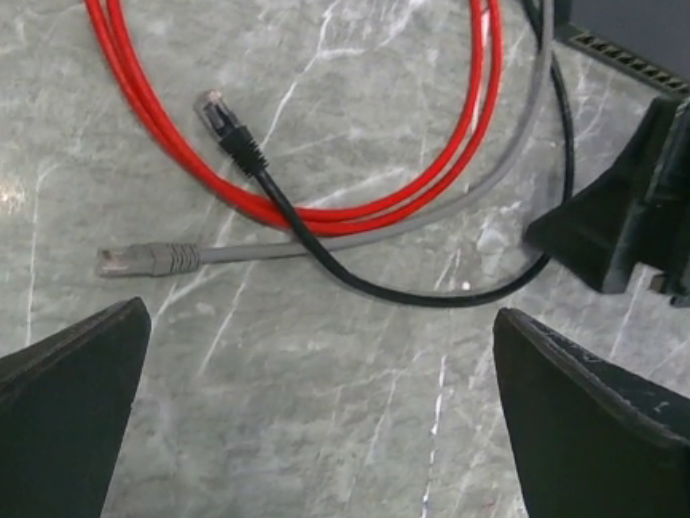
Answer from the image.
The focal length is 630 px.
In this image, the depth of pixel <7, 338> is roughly 0.247 metres.
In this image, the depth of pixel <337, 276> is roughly 0.313 metres.
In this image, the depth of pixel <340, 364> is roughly 0.324 metres.
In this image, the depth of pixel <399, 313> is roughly 0.344 metres.
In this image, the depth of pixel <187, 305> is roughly 0.285 metres.
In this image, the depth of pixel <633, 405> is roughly 0.087 metres.
